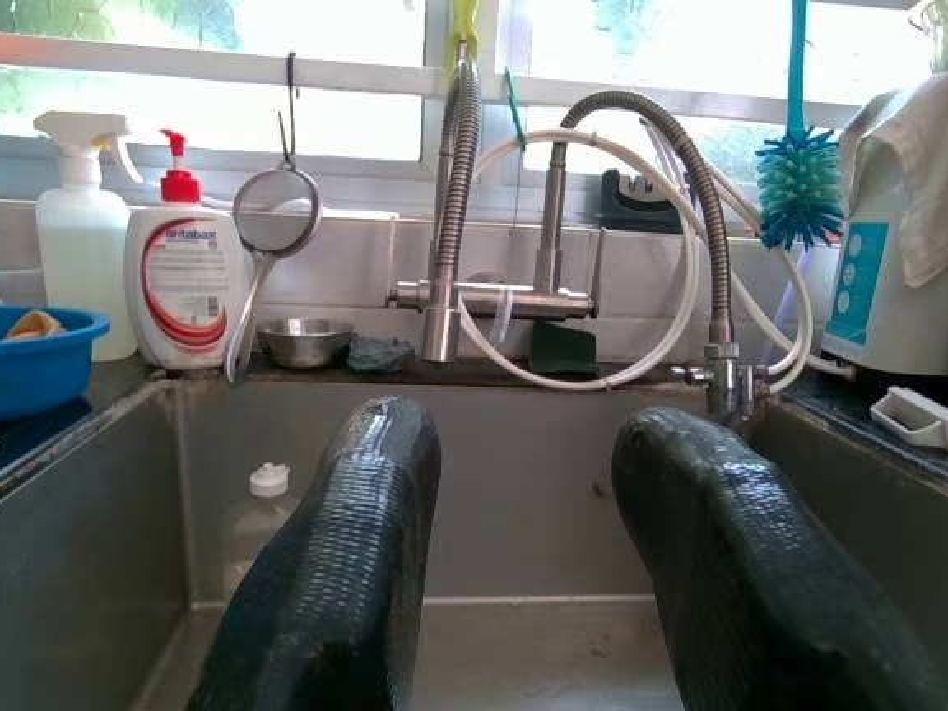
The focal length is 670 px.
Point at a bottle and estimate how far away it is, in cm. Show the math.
Pixel: (186, 259)
Opposite edges: (188, 171), (188, 367)
Apparent size = 367 − 171 = 196 px
Real size ≈ 15.7 cm
Distance = focal length × real size / apparent size = 670 × 15.7 / 196 = 53.7 cm
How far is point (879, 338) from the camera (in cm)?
54.5
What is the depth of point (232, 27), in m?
0.627
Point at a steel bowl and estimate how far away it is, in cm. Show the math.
Pixel: (295, 341)
Opposite edges: (260, 343), (348, 343)
Apparent size = 348 − 260 = 88 px
Real size ≈ 7.2 cm
Distance = focal length × real size / apparent size = 670 × 7.2 / 88 = 54.8 cm
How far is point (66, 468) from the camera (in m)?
0.384
